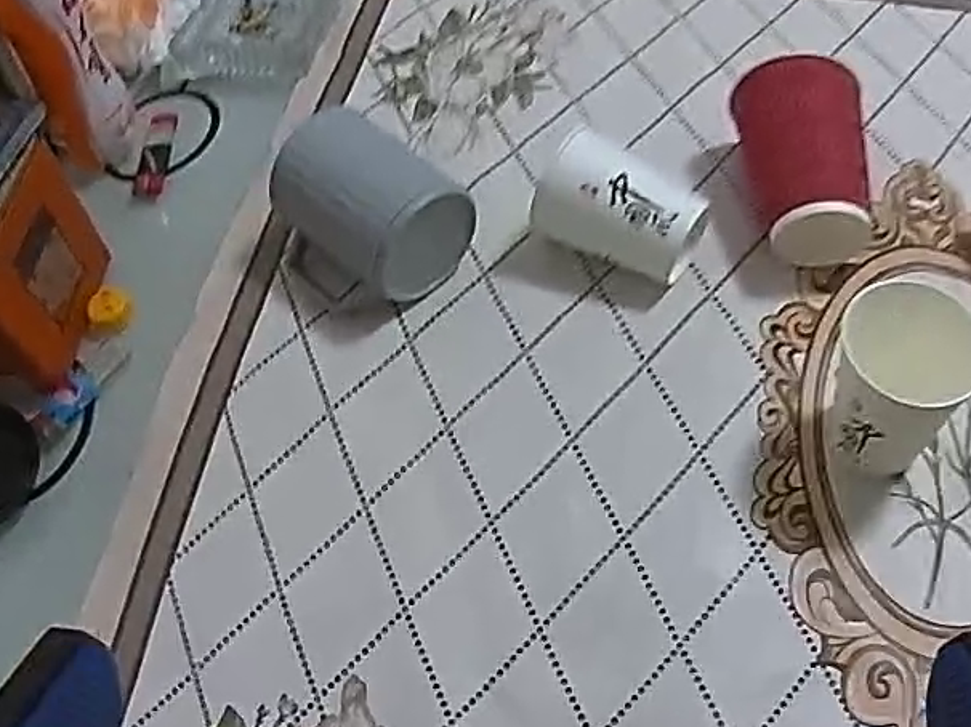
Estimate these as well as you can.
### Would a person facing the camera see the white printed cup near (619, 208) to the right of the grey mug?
No

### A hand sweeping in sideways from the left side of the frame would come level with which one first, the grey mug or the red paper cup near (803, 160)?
The grey mug

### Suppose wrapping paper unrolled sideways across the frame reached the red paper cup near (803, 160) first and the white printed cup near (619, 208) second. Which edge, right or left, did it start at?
Right

